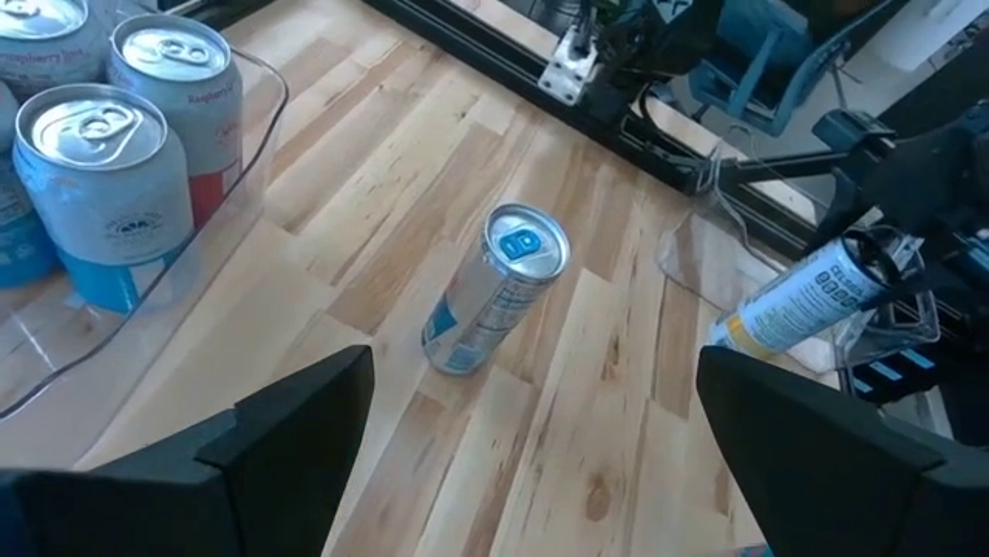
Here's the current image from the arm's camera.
[request] please estimate depth for the silver soda can at (98, 149)
[reply] 21.8 centimetres.
[request] Give an estimate of the overall length of the silver soda can at (98, 149).
[reply] 9.9 centimetres.
[request] Jaw opening for the silver soda can at (98, 149)?
[reply] 6.9 centimetres.
